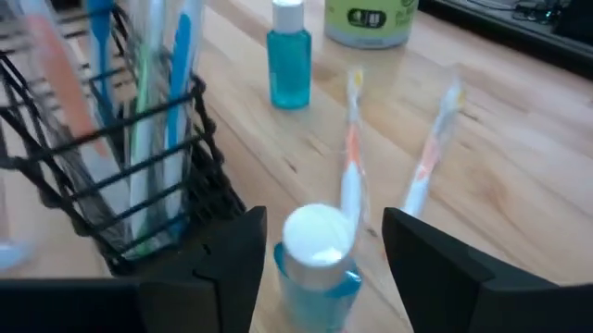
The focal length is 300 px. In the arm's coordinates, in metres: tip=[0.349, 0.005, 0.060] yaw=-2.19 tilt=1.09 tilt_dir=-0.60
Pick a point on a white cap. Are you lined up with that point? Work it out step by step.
White cap: pixel (316, 254)
Spot straight below the gripper: (325, 218)
Offset right in the image ≈ -0.004 m
Offset up in the image ≈ -0.014 m
Image right, in the arm's axes = (cos(yaw), sin(yaw)) = (cos(-2.19), sin(-2.19)) = (-0.580, -0.814)
Image up, in the arm's axes = (-sin(yaw), cos(yaw)) = (0.814, -0.580)
Move = offset right × image right + offset up × image up = -0.004 × (-0.580, -0.814) + (-0.014) × (0.814, -0.580) = (-0.009, 0.011) m
New position = tip + move = (0.349, 0.005) + (-0.009, 0.011) = (0.340, 0.016) m
Distance to move = √((-0.009)² + 0.011²) = 0.014 m
Lined up (within 0.02 m)? 0.014 < 0.02, so yes
